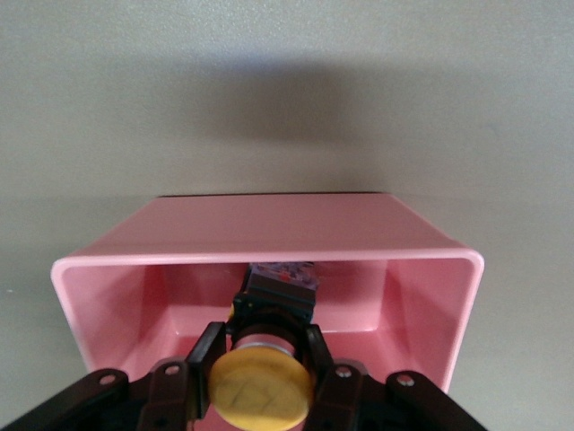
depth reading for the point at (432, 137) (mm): 169
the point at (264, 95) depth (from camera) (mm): 158
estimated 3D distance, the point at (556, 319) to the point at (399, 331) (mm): 119
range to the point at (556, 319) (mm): 223
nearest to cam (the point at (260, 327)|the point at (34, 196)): point at (260, 327)
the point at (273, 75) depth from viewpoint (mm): 154
